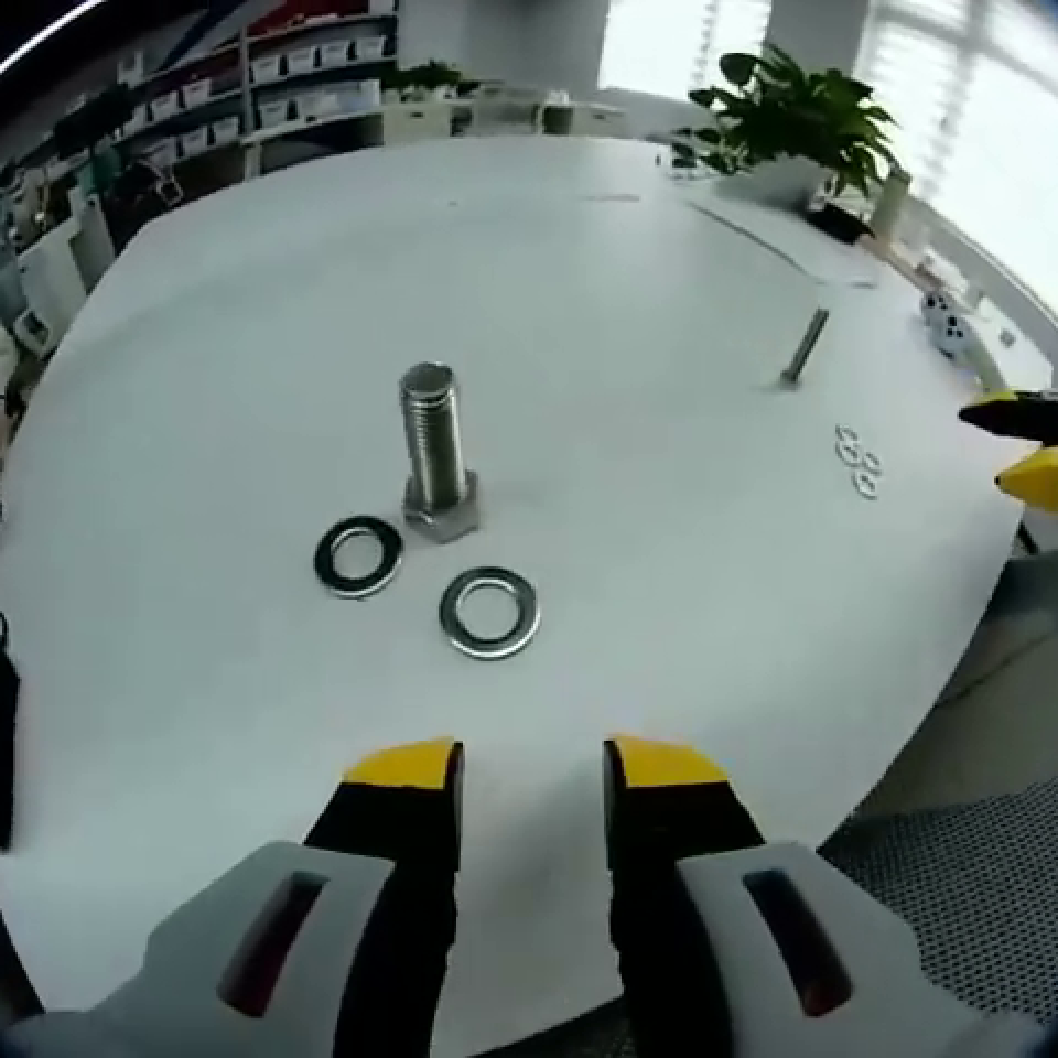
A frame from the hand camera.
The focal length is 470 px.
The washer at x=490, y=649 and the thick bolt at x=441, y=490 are 0.061 m apart.
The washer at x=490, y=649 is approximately 0.037 m in width.
